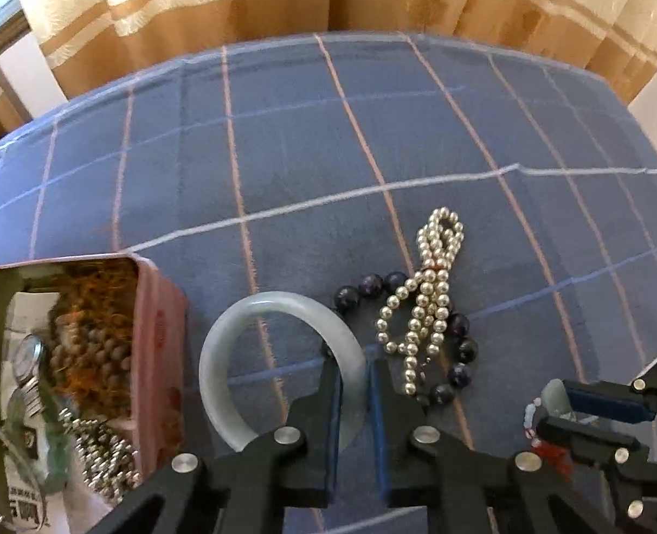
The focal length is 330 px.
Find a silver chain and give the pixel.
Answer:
(105, 458)

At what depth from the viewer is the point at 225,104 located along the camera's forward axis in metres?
0.230

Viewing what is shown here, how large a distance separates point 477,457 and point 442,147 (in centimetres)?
21.0

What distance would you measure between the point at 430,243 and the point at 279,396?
11.6 centimetres

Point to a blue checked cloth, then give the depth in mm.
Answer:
(457, 127), 231 mm

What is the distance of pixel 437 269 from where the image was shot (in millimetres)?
169

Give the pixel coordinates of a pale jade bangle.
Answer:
(240, 322)

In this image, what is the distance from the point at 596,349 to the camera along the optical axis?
168 millimetres

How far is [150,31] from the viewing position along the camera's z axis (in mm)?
406

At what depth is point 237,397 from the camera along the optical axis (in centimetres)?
15.7

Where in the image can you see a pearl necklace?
[430, 301]

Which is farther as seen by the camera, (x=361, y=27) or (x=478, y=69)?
(x=361, y=27)

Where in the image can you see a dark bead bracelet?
(463, 349)

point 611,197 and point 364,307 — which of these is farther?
point 611,197

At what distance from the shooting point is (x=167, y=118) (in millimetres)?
224

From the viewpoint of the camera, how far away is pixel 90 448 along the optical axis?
0.130 m

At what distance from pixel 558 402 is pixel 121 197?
0.293 meters

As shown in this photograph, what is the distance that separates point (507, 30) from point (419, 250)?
90.3 cm

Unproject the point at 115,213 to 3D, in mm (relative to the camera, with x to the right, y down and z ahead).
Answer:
(-148, -38, 194)

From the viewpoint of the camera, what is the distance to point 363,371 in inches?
4.42

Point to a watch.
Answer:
(26, 366)

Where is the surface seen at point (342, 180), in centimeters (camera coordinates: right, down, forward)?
(0.9, -5.5, 20.7)

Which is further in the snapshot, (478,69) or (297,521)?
(478,69)
